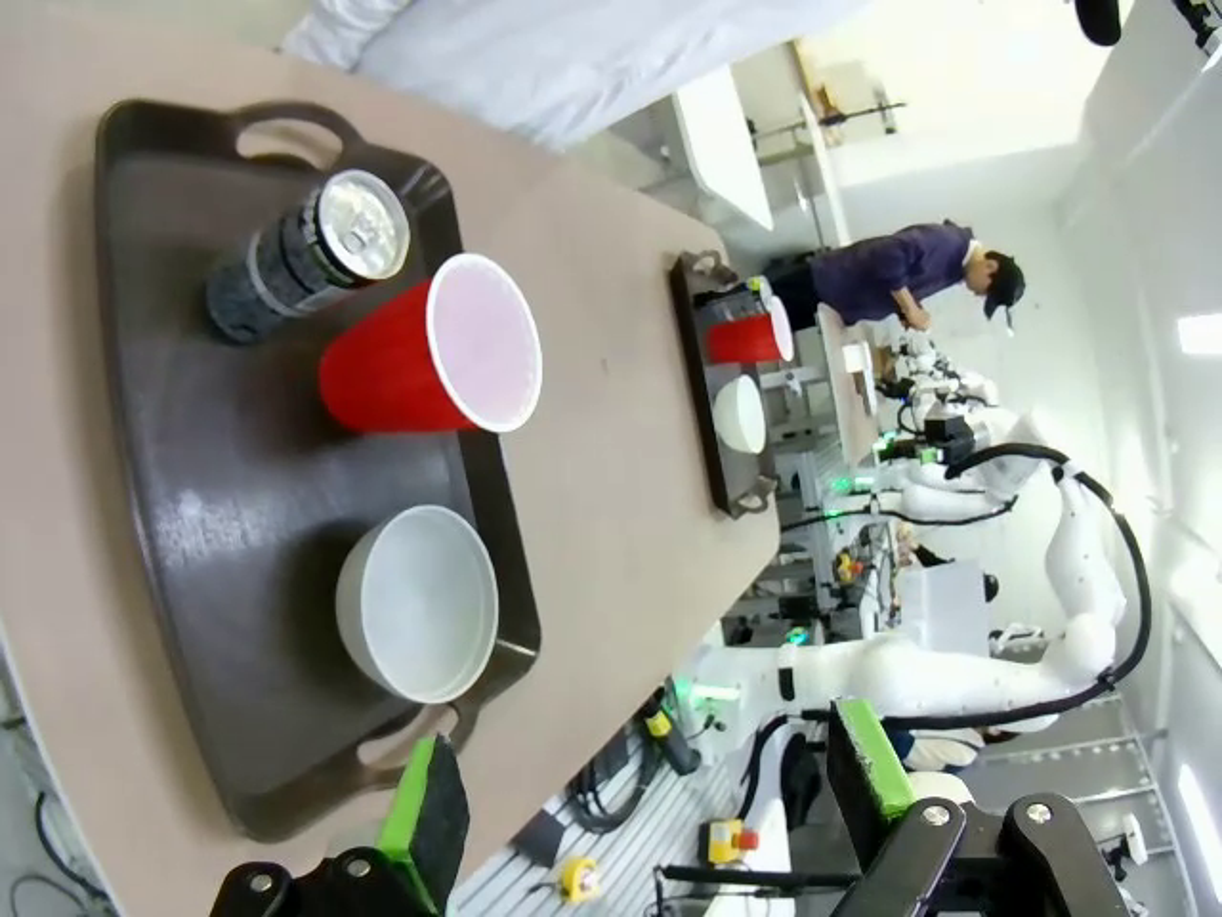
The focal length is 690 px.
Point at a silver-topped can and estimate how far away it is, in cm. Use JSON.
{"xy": [346, 239], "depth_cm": 27.1}
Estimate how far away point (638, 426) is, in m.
0.79
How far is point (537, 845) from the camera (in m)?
0.71
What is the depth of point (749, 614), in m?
3.22
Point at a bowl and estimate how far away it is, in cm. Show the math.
Position in the image: (417, 610)
Endpoints: (417, 507), (417, 702)
Apparent span = 702 - 507 = 195 px
Actual span ≈ 11.2 cm
Distance = focal length × actual span / apparent span = 690 × 11.2 / 195 = 39.6 cm
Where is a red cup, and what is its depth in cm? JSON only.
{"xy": [447, 358], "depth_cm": 35.4}
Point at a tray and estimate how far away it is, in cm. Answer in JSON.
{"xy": [252, 491], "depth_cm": 33.6}
